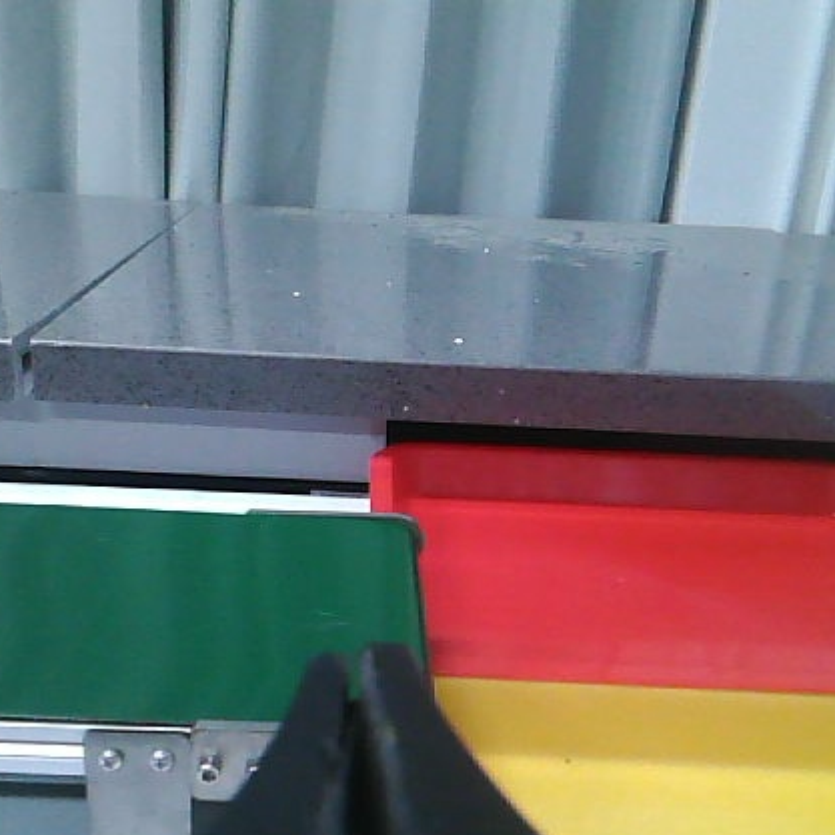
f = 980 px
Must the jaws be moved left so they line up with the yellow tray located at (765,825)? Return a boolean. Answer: false
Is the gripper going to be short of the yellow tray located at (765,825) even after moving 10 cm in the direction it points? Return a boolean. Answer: true
